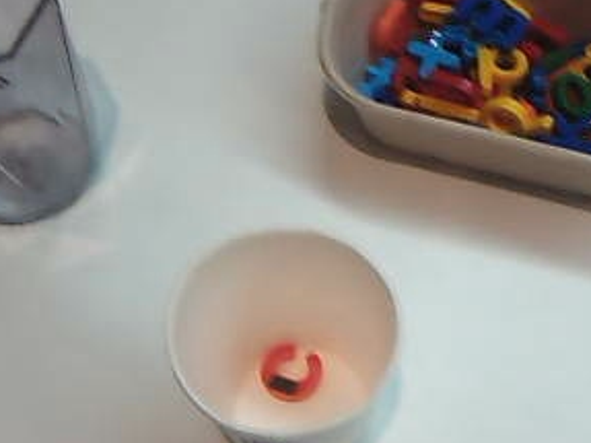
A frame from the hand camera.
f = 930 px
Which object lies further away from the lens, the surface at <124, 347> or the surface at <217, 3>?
The surface at <217, 3>.
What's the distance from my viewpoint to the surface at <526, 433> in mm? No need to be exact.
Around 356 millimeters.
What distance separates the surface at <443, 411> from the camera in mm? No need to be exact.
Around 364 millimeters.
